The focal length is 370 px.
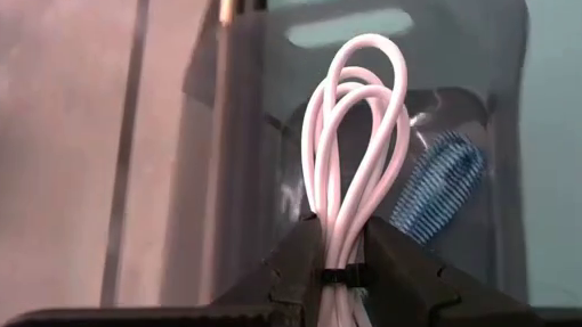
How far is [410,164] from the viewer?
0.652 feet

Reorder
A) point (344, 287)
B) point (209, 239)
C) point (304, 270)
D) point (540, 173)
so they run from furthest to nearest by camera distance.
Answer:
point (209, 239) → point (540, 173) → point (344, 287) → point (304, 270)

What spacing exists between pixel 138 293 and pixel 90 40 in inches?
45.05

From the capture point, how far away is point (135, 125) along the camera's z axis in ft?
4.833

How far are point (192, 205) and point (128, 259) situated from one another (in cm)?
125.9

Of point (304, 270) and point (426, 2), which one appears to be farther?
point (426, 2)

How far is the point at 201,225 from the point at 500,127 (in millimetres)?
190

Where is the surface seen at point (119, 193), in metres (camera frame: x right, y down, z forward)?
(-0.655, 0.114, 1.442)

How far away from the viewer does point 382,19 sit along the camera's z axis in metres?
0.227

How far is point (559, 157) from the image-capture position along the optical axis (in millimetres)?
171

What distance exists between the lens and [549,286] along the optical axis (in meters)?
0.162

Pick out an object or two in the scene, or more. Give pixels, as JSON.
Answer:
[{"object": "dark tie band", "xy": [340, 275]}, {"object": "blue cable", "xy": [442, 186]}]

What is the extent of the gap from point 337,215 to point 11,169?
2.120 m

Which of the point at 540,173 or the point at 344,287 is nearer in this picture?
the point at 344,287

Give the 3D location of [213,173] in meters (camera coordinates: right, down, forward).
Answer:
(-0.052, 0.007, 0.253)

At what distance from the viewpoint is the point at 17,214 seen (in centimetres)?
168.5

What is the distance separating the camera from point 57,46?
180.6 centimetres

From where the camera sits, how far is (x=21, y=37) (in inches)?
77.34
